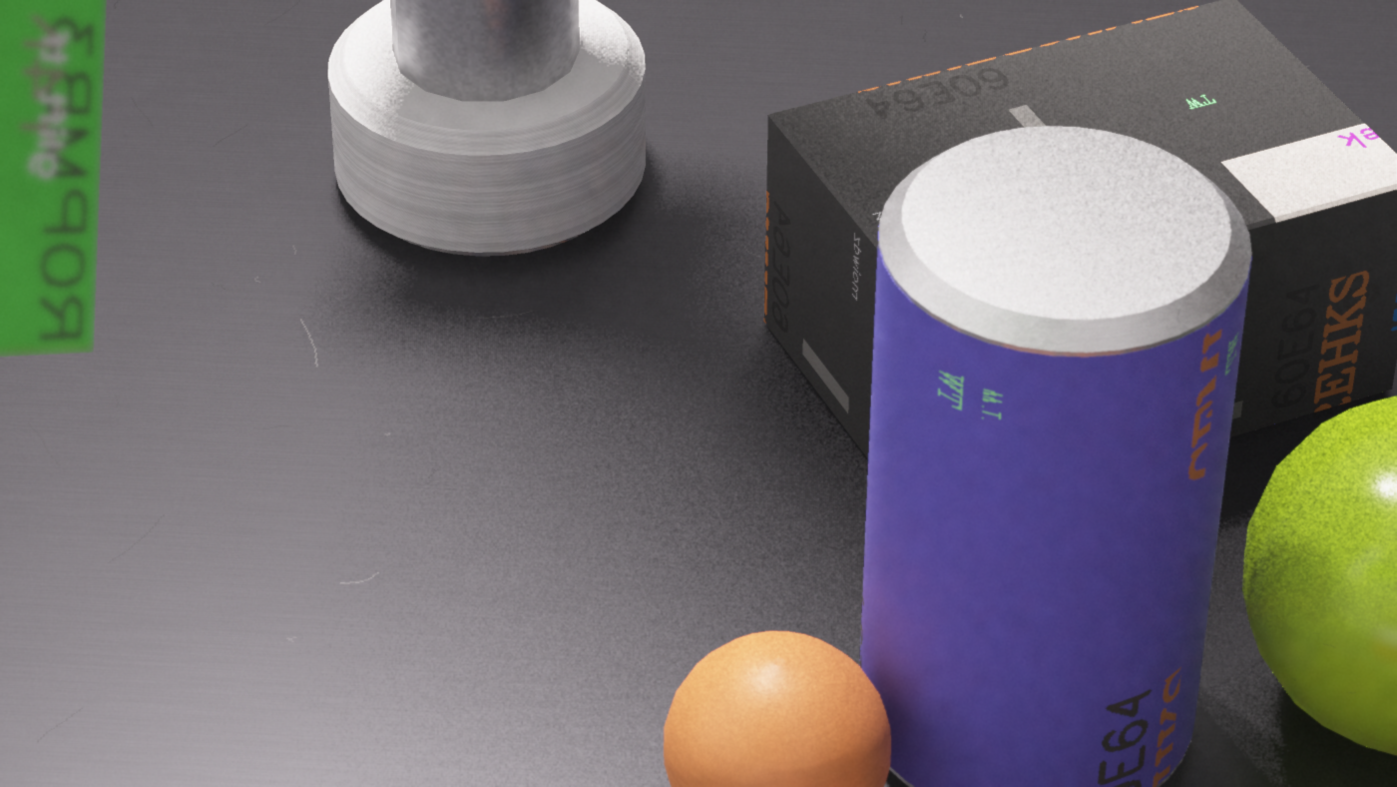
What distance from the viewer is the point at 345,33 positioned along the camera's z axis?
858mm

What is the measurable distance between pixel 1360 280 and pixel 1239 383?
34mm

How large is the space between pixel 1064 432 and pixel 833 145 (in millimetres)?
158

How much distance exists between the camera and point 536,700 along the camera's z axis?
730mm

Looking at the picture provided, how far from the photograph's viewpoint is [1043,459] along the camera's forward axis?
2.104 feet

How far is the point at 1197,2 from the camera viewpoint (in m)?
0.930

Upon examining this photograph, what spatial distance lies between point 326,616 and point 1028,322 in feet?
0.617

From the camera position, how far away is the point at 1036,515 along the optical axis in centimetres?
65.0

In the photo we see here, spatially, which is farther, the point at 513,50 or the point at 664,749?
the point at 513,50

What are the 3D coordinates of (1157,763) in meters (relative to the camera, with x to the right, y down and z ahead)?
(0.087, 0.070, 0.700)

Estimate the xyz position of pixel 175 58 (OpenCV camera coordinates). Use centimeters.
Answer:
(-12.9, -8.3, 90.8)

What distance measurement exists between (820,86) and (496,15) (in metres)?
0.111

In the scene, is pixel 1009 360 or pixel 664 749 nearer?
pixel 1009 360

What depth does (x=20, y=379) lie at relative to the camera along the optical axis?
80.9cm

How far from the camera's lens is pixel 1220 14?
820mm

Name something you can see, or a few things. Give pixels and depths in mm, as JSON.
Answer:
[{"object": "can", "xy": [1048, 457], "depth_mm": 641}]

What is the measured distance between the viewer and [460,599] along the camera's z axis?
75.3 cm

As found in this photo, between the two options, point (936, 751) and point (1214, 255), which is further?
point (936, 751)
